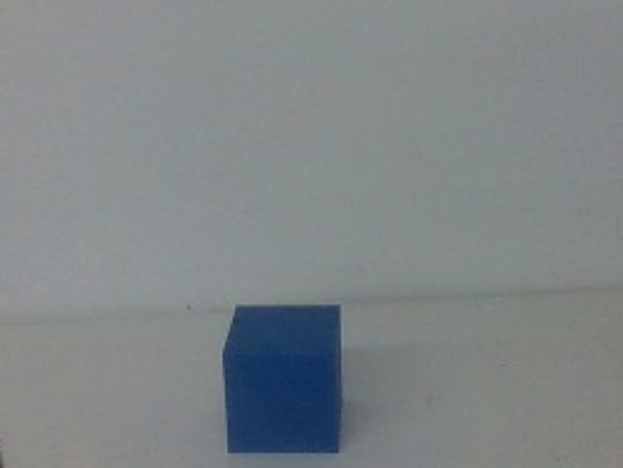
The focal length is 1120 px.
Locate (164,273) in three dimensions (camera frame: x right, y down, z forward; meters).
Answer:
(-0.087, 0.023, 0.665)

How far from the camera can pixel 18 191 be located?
64.3 cm

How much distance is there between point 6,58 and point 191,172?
0.391 ft

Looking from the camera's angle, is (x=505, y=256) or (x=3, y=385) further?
(x=505, y=256)

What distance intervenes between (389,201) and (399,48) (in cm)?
9.0

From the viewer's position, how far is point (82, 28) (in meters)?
0.610

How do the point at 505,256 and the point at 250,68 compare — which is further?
the point at 505,256

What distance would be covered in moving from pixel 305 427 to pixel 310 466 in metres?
0.018

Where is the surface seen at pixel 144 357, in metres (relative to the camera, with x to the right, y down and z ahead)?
(-0.093, 0.069, 0.624)

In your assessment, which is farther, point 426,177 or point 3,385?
point 426,177

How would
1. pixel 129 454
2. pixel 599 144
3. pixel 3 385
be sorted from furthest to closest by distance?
pixel 599 144
pixel 3 385
pixel 129 454

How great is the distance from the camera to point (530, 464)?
19.94 inches

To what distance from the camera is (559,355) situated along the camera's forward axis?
601 millimetres

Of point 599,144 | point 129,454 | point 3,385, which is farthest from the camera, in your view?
point 599,144

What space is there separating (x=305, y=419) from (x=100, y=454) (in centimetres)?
10.0

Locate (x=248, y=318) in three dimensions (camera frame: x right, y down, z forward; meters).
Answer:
(-0.030, 0.040, 0.539)

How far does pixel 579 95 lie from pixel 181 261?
0.817ft

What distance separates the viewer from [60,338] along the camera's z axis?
0.653m

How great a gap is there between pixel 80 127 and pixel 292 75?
123 millimetres

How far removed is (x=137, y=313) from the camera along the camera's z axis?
26.52 inches

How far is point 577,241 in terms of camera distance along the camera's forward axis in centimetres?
66.5

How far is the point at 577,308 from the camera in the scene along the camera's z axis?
655mm

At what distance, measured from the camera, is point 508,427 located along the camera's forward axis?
53.6 cm
